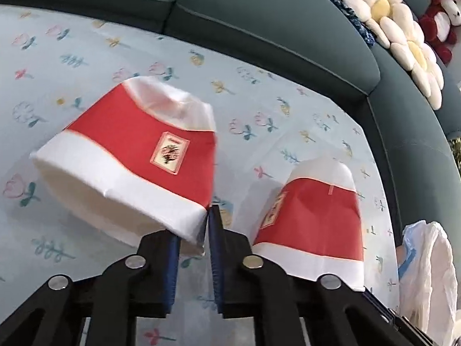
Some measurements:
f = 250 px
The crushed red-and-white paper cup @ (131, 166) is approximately 7.6 centimeters in width.
